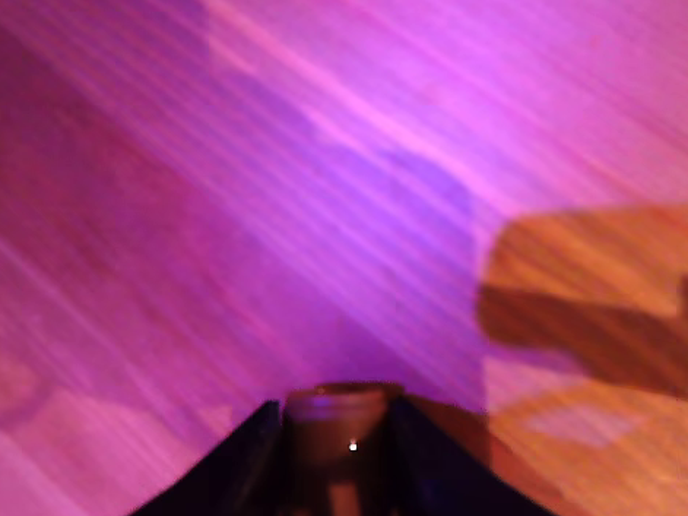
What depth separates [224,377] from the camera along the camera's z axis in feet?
0.486

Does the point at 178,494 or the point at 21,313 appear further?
the point at 21,313

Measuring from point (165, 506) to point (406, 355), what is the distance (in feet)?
0.205

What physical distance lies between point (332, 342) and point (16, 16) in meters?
0.108

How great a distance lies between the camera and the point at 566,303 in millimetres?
125

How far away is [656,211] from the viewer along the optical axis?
11.9 centimetres

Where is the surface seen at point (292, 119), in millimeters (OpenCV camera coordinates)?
(-11, -29, 137)

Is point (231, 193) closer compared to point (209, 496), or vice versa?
point (209, 496)

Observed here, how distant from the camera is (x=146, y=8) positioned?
14.5cm

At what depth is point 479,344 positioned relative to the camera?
0.130 meters

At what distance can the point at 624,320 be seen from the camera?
12.2 centimetres

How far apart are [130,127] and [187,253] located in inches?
1.24

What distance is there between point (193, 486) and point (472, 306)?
0.064m

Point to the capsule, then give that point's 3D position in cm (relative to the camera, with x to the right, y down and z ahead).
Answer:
[341, 467], at (-0.1, 3.6, 11.3)

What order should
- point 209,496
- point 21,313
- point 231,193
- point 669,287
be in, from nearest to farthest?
1. point 209,496
2. point 669,287
3. point 231,193
4. point 21,313

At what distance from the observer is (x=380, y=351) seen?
0.136 meters

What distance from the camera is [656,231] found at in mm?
119

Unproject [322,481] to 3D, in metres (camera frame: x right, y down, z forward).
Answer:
(-0.004, 0.038, 0.112)
